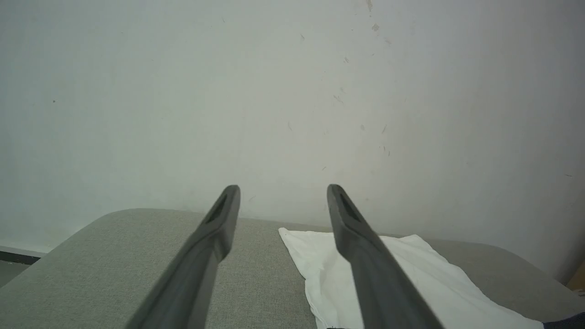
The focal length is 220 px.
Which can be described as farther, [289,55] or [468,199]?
[468,199]

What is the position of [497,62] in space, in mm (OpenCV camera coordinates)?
(576, -268, 600)

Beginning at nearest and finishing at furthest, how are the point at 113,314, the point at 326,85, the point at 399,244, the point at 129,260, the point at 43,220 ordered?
1. the point at 113,314
2. the point at 129,260
3. the point at 399,244
4. the point at 326,85
5. the point at 43,220

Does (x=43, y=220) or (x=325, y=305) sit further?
(x=43, y=220)

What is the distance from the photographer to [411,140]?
0.650 meters

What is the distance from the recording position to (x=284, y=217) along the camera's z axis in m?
0.706

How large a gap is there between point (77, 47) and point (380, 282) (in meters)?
0.818

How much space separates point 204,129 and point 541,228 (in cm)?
119.1

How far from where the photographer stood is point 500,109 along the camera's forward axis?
2.083 feet

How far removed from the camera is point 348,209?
9.1 centimetres

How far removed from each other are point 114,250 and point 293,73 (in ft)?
1.750

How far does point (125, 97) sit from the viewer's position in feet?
1.947

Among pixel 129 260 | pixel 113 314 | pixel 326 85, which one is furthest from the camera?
pixel 326 85

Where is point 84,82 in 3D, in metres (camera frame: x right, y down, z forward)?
(-0.540, -0.204, 0.579)

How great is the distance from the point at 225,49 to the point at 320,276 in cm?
55.2

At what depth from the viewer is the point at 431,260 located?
0.469 meters

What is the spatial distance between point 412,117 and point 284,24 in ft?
1.402

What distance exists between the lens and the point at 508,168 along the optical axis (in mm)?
688

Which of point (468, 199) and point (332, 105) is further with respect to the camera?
point (468, 199)

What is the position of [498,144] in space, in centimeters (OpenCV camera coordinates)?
(63.4, -4.4, 66.4)

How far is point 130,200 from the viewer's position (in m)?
0.679

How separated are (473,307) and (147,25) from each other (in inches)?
34.89

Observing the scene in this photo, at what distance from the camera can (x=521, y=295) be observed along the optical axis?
1.334ft
